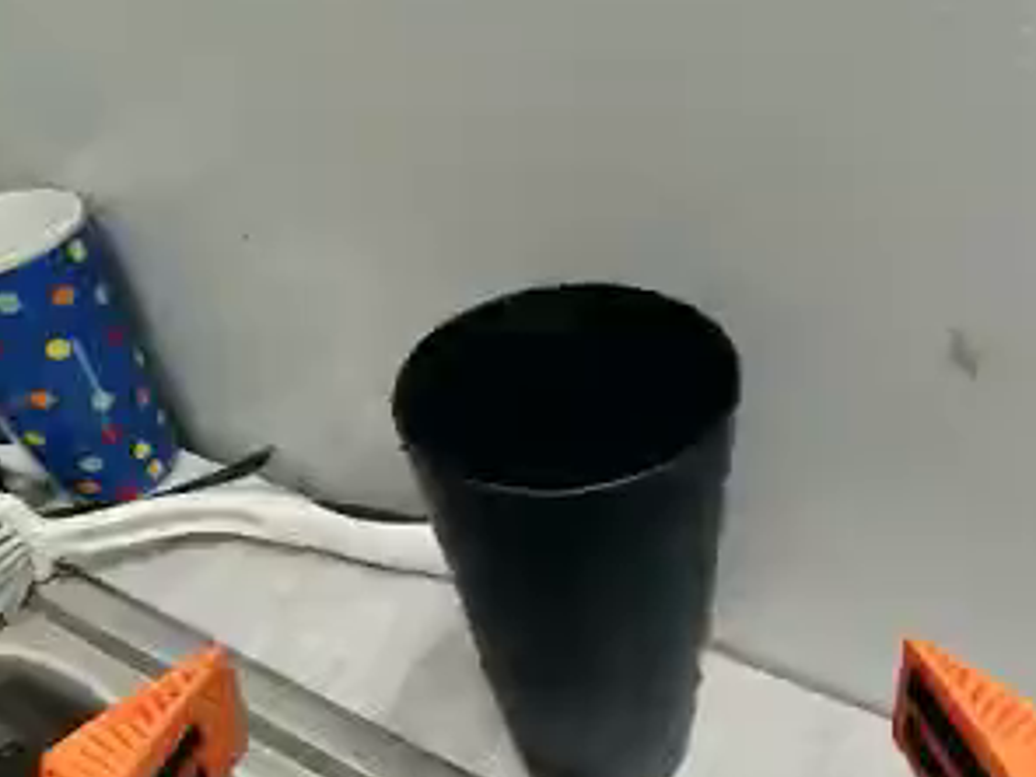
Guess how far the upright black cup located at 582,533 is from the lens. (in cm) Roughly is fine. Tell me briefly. That's 19cm.
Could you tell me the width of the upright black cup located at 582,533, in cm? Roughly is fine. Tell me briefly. It's about 7cm across.
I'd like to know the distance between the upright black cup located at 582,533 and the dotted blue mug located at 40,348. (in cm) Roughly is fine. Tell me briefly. Looks like 30cm.
